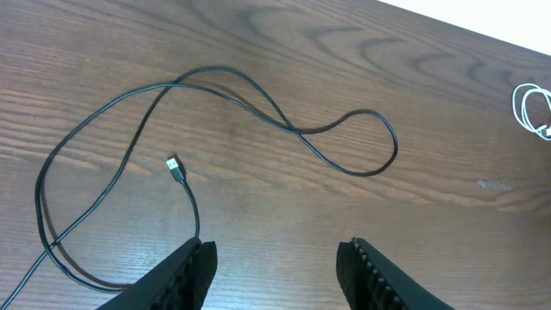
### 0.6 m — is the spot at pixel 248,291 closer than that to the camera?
yep

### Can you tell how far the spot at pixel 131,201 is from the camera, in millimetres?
approx. 347 mm

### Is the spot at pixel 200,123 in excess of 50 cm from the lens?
nope

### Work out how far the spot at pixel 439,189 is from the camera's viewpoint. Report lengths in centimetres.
approx. 48.1 cm

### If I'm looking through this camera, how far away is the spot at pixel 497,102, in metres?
approx. 0.549 m

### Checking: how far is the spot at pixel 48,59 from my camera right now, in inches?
approx. 13.4 in

